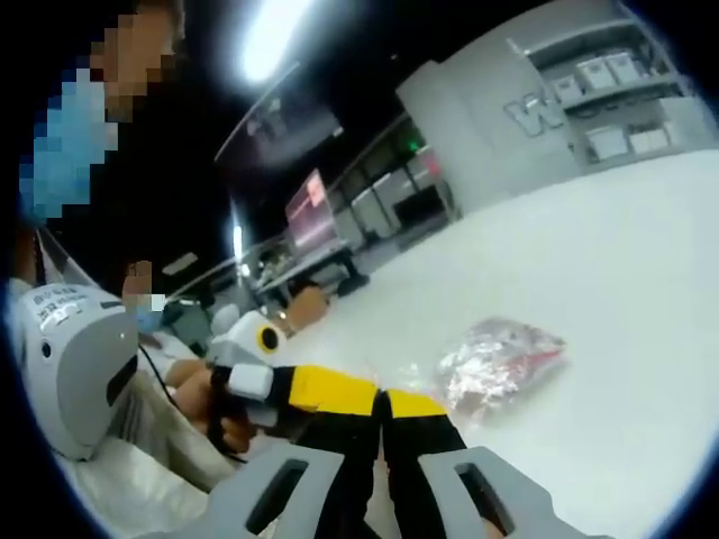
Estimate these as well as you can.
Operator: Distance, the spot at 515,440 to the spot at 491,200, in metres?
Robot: 3.01 meters
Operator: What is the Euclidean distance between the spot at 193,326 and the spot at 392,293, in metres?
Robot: 4.60 meters
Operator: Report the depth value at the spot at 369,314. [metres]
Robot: 0.41 meters
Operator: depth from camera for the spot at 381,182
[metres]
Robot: 3.92 meters
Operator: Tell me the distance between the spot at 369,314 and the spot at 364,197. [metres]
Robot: 4.20 meters
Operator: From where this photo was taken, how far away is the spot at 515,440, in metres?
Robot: 0.08 meters
